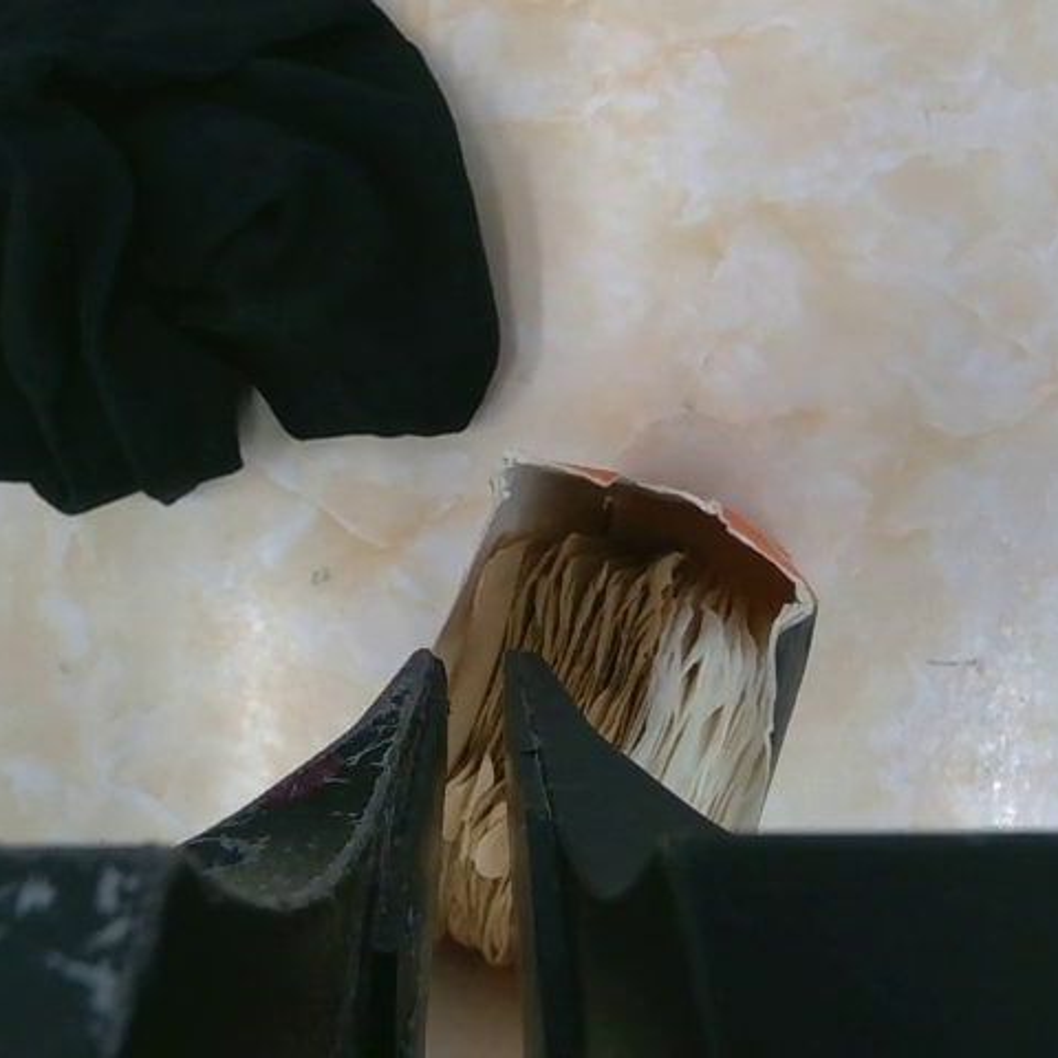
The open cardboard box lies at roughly 15.7 centimetres from the camera.
